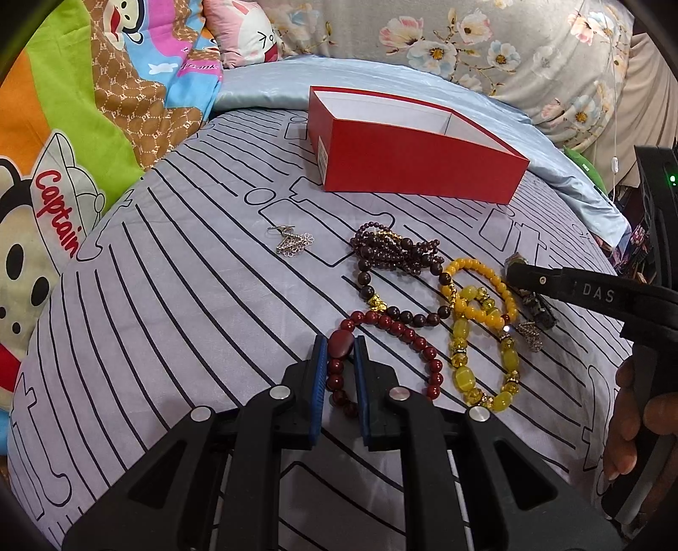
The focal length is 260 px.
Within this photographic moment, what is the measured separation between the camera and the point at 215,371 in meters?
0.111

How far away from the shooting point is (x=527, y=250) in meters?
0.210

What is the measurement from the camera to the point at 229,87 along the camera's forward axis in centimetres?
36.9

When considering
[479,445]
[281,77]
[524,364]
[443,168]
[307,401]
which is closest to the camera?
[479,445]

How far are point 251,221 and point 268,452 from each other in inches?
6.32

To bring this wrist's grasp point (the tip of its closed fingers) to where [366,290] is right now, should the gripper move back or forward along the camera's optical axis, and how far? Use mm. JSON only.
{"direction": "forward", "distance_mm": 20}

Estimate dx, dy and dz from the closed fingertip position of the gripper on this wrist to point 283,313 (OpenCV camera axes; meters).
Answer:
(-0.030, -0.015, 0.007)

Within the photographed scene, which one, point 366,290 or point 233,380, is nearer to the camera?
point 233,380

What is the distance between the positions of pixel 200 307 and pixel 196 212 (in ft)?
0.293

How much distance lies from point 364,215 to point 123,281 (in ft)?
0.606

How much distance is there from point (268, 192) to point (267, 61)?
3.099 ft

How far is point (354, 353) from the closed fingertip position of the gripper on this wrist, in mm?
22

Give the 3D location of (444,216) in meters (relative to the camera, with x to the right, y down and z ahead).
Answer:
(0.095, -0.053, 0.218)

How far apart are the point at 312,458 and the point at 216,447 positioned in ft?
0.175

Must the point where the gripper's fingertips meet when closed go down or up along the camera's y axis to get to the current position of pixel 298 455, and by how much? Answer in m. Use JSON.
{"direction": "down", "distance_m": 0.043}

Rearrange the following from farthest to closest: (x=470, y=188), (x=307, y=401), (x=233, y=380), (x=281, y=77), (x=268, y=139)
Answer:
(x=281, y=77)
(x=268, y=139)
(x=470, y=188)
(x=233, y=380)
(x=307, y=401)

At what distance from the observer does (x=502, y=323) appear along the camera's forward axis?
0.450ft

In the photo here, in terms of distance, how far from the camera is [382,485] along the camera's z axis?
86 mm

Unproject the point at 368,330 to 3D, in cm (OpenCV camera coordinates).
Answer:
(1.6, 3.0, 13.8)

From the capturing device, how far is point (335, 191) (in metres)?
0.217

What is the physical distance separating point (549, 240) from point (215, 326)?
339 mm

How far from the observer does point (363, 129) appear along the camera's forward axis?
17.4 cm

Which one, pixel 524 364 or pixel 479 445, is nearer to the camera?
pixel 479 445

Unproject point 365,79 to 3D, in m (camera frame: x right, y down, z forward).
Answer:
(0.073, -0.546, 0.572)

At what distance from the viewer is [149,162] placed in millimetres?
281

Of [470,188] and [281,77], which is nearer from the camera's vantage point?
[470,188]

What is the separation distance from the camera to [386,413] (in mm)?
70
